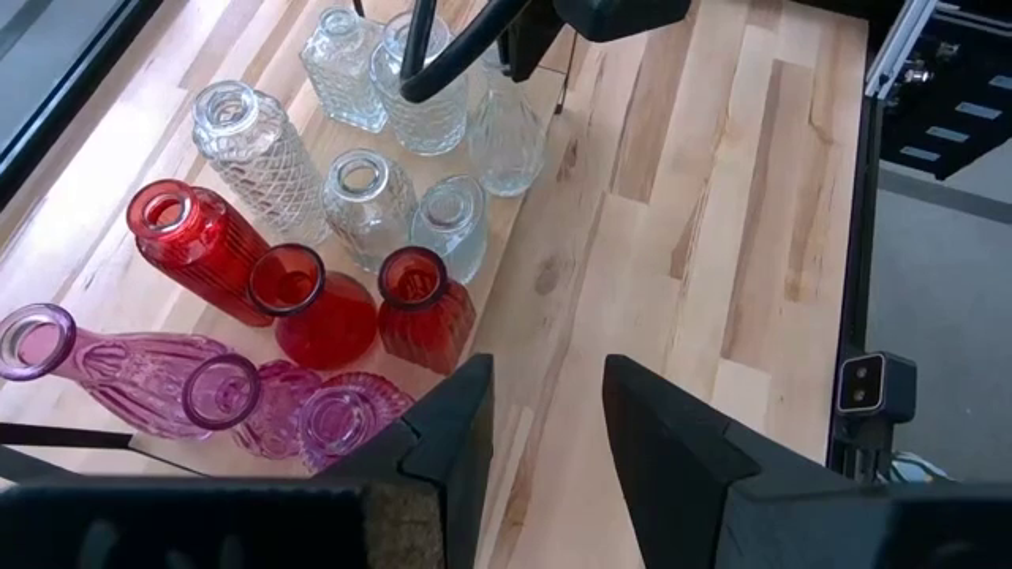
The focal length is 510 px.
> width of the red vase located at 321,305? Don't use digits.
fifty-six millimetres
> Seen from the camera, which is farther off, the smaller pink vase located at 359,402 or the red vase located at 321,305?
the red vase
